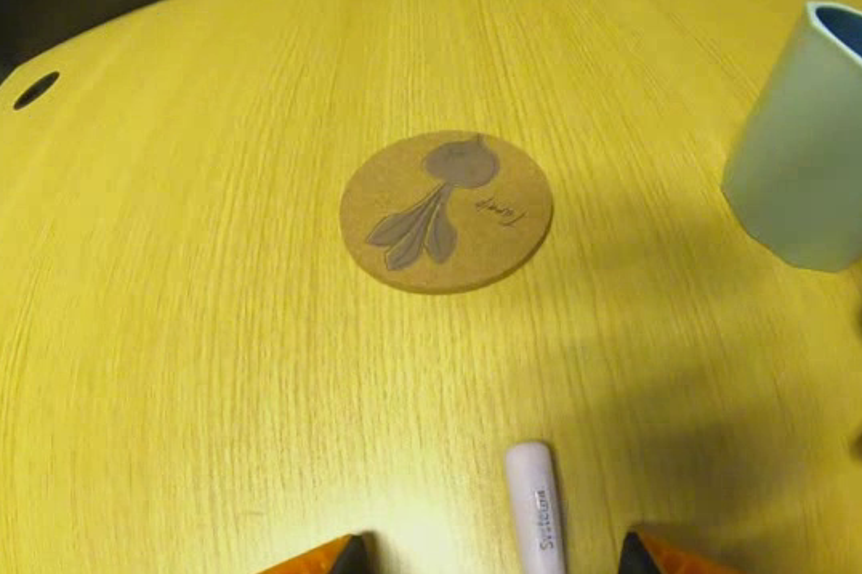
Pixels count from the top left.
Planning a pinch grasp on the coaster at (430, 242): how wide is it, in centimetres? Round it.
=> 7 centimetres
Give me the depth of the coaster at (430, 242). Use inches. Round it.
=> 6 inches
